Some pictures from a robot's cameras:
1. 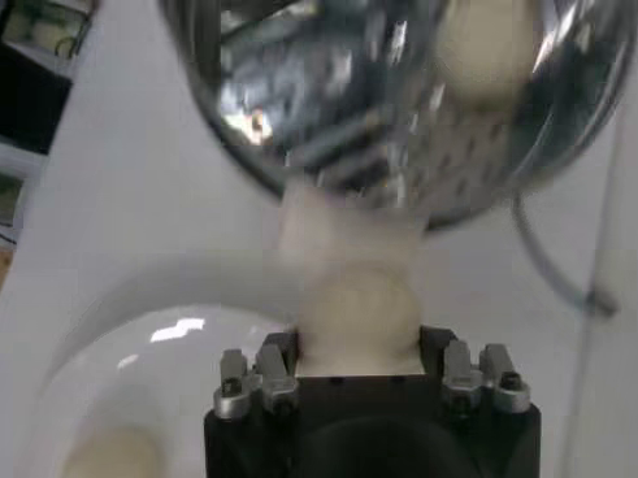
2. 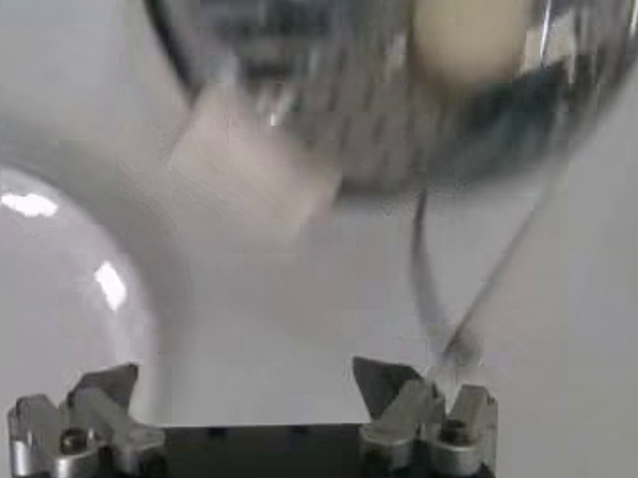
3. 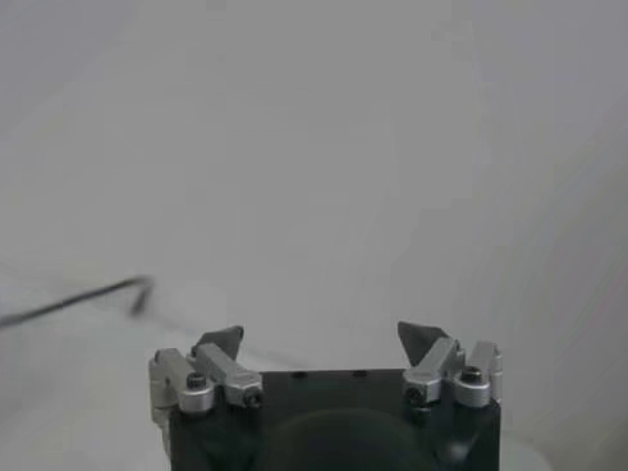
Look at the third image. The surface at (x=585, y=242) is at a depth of 15.7 inches.
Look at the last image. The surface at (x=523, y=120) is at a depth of 15.2 inches.
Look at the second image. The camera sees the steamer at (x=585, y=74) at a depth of 14.5 inches.
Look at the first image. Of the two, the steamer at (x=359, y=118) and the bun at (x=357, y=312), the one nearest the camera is the bun.
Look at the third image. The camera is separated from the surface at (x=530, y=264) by 16.4 inches.
